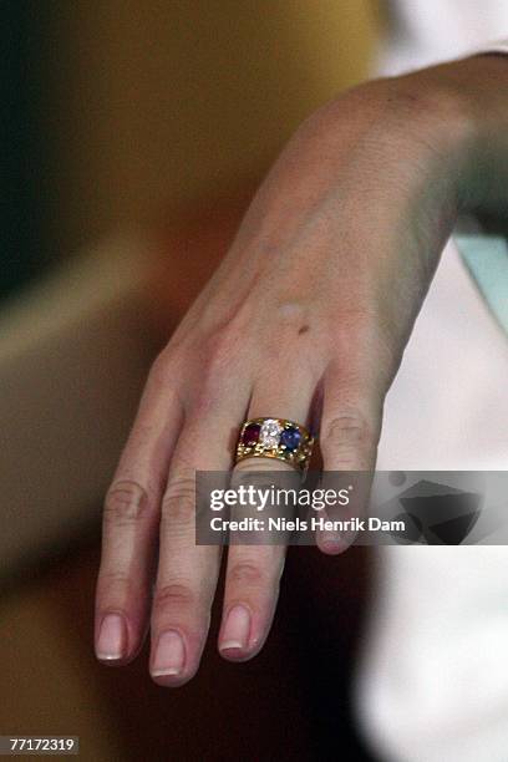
Operator: Figure out the length of the gold ring. Tell me briefly.
Robot: The object referred to as the gold ring is roughly 2.0 cm long.
